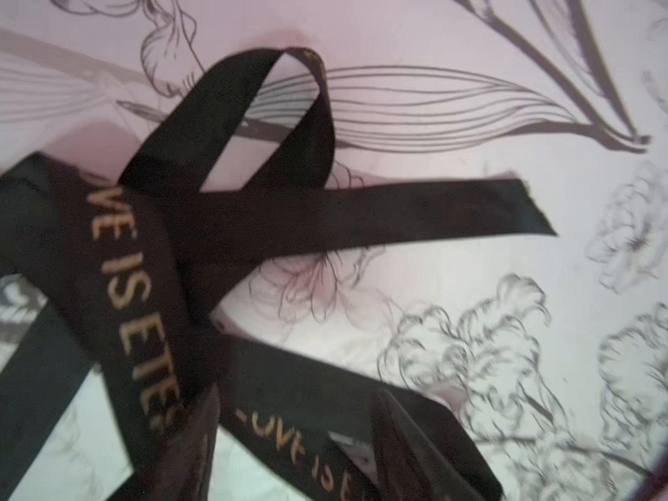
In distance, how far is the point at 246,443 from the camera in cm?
10.5

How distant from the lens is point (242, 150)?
10.1 cm

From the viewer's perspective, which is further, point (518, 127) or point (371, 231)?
point (518, 127)

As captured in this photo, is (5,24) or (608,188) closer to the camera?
(5,24)

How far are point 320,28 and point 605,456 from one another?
0.853 ft

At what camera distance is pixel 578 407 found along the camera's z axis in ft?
0.581

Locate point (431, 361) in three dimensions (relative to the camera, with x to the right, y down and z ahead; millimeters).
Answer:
(44, 49, 141)

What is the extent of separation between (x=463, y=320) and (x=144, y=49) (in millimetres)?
166

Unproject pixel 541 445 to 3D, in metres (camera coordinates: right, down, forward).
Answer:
(0.109, 0.098, 0.172)

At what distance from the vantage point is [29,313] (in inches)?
3.27

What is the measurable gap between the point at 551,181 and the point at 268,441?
0.169m

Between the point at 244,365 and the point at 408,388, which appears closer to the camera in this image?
the point at 244,365

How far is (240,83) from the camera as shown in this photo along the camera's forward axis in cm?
9.5

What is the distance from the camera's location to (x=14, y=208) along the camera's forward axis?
2.82 inches

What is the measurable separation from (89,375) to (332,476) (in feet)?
0.342

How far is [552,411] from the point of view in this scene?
0.171 metres

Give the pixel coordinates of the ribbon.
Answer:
(150, 268)

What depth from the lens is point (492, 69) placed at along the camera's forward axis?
0.133m
